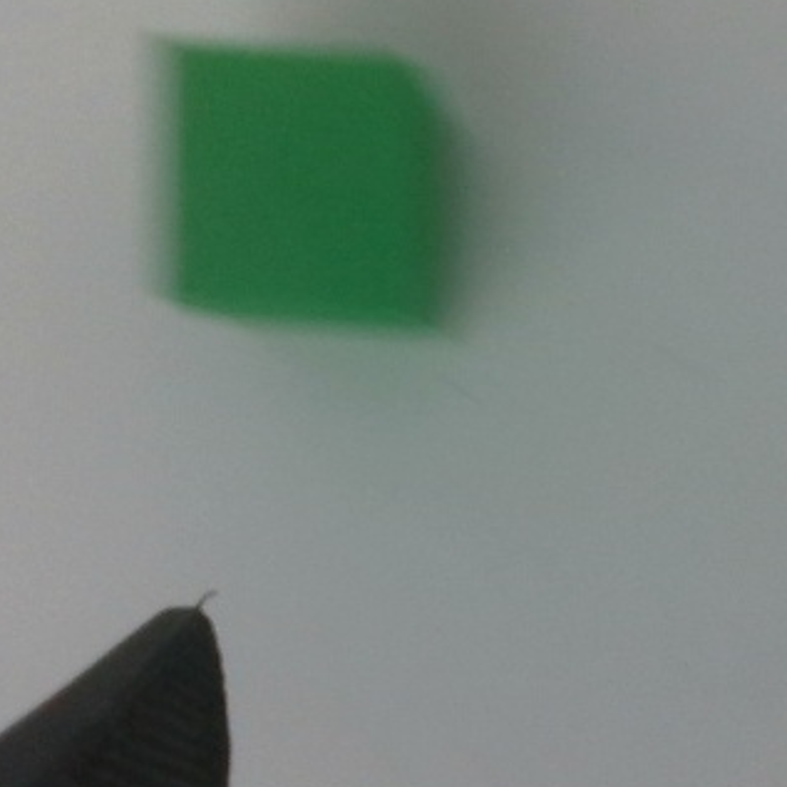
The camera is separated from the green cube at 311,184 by 20.5 centimetres.
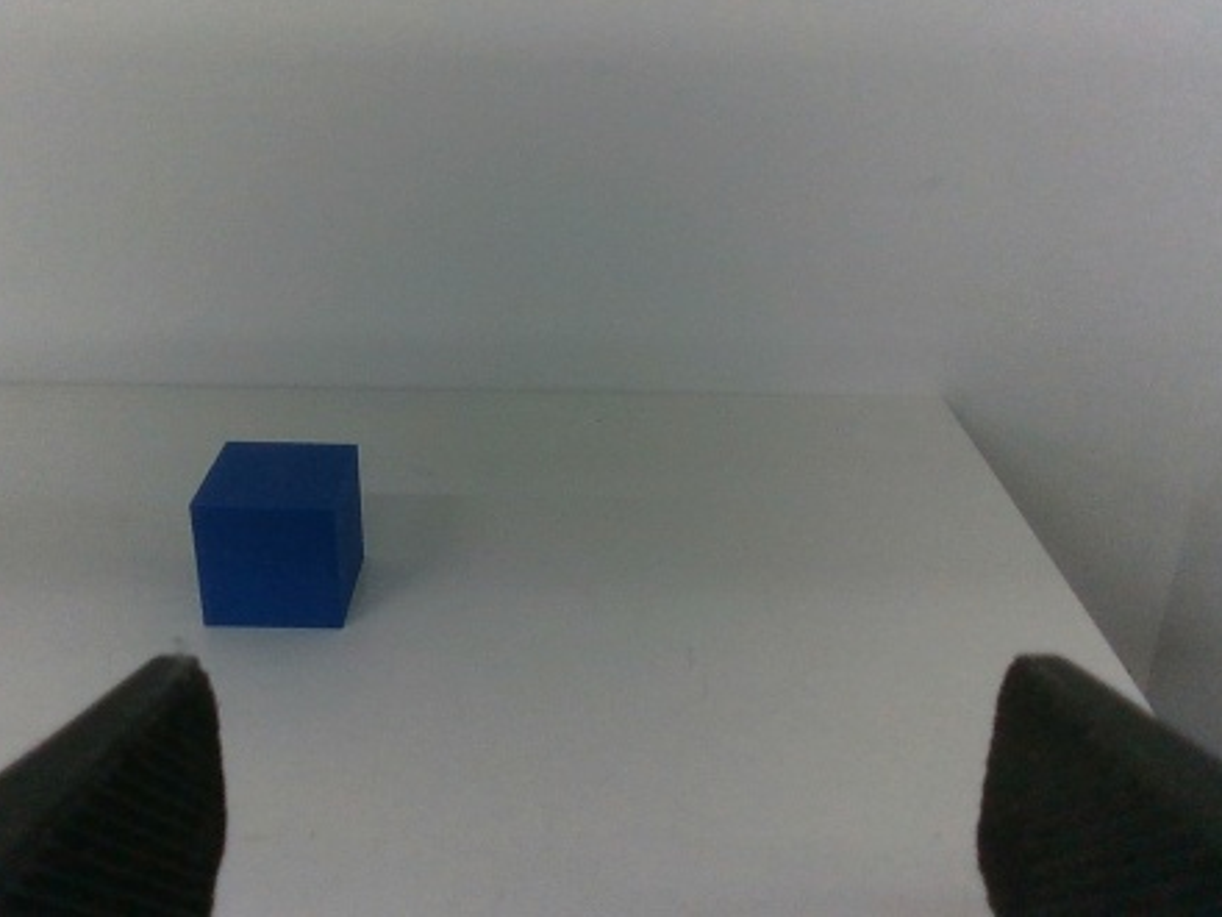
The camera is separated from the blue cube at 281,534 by 43.7 centimetres.
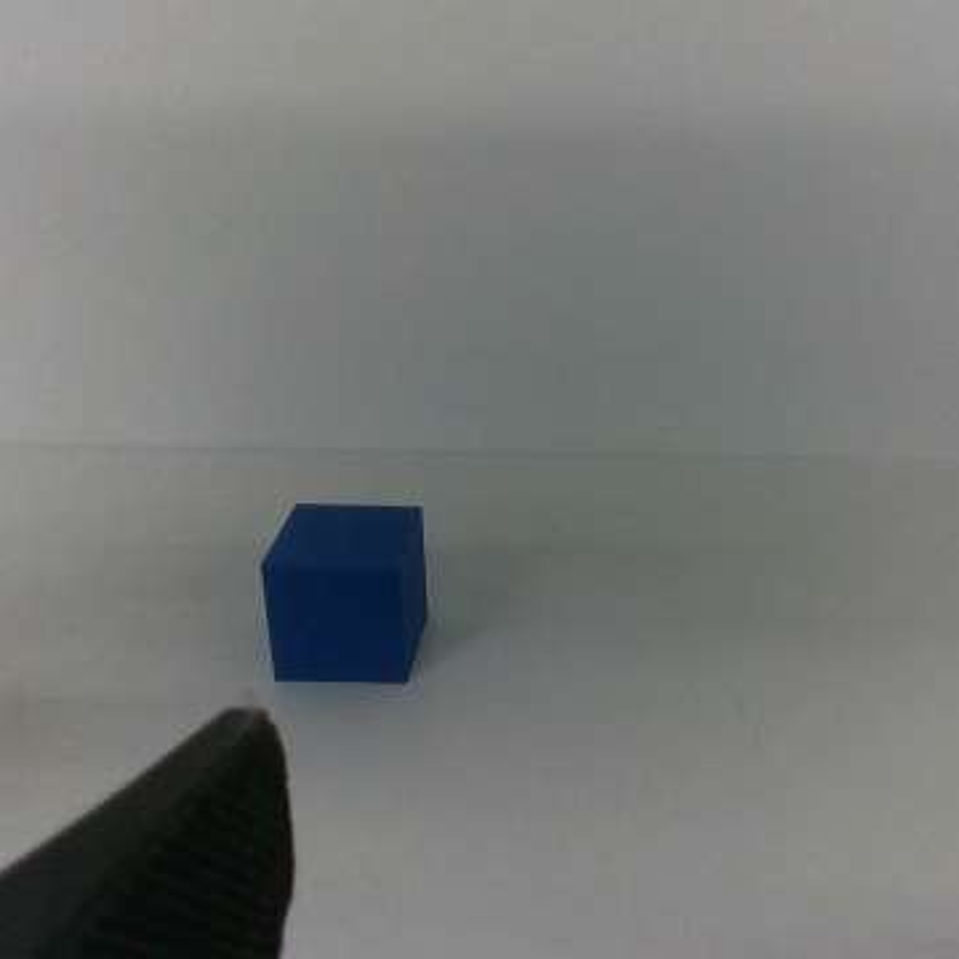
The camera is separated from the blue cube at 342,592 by 43.8 centimetres.
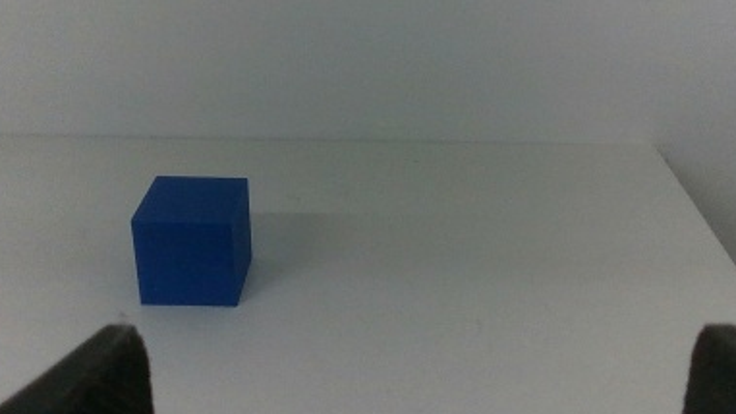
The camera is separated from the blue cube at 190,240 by 43.8 centimetres.
